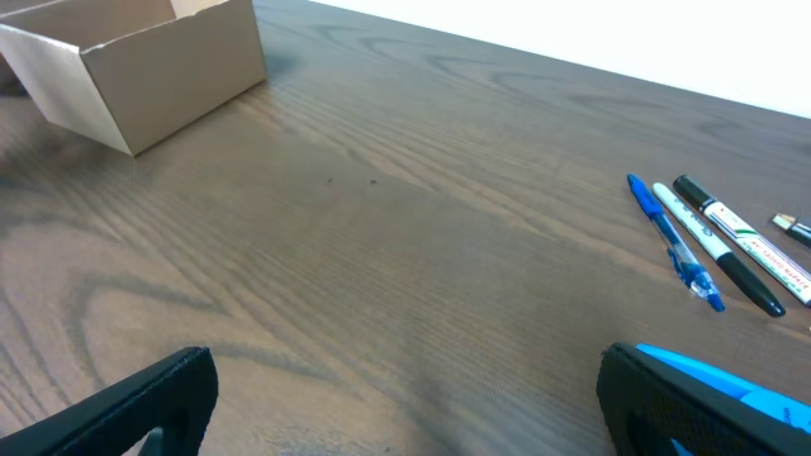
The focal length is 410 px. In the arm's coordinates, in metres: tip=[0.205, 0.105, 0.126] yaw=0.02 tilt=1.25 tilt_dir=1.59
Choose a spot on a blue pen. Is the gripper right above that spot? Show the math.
Blue pen: at (691, 271)
Going straight down, the gripper lands: below the image
Error right in the image ~ 0.204 m
Error up in the image ~ 0.145 m
Image right, in the arm's axes = (cos(yaw), sin(yaw)) = (cos(0.02), sin(0.02)) = (1.000, 0.020)
Image up, in the arm's axes = (-sin(yaw), cos(yaw)) = (-0.020, 1.000)
Move = error right * image right + error up * image up = 0.204 * (1.000, 0.020) + 0.145 * (-0.020, 1.000) = (0.201, 0.149) m
Target = tip + move = (0.205, 0.105) + (0.201, 0.149) = (0.406, 0.254) m
Length of the move = sqrt(0.201**2 + 0.149**2) = 0.250 m
Lined up (within 0.02 m)? 0.250 >= 0.02, so no
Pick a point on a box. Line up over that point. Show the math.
Box: at (128, 65)
Going straight down, the gripper lands: below the image
Error right in the image ~ -0.233 m
Error up in the image ~ 0.297 m
Image right, in the arm's axes = (cos(yaw), sin(yaw)) = (cos(0.02), sin(0.02)) = (1.000, 0.020)
Image up, in the arm's axes = (-sin(yaw), cos(yaw)) = (-0.020, 1.000)
Move = error right * image right + error up * image up = -0.233 * (1.000, 0.020) + 0.297 * (-0.020, 1.000) = (-0.239, 0.292) m
Target = tip + move = (0.205, 0.105) + (-0.239, 0.292) = (-0.034, 0.397) m
Length of the move = sqrt((-0.239)**2 + 0.292**2) = 0.377 m
Lined up to begin with (within 0.02 m)? 0.377 >= 0.02, so no
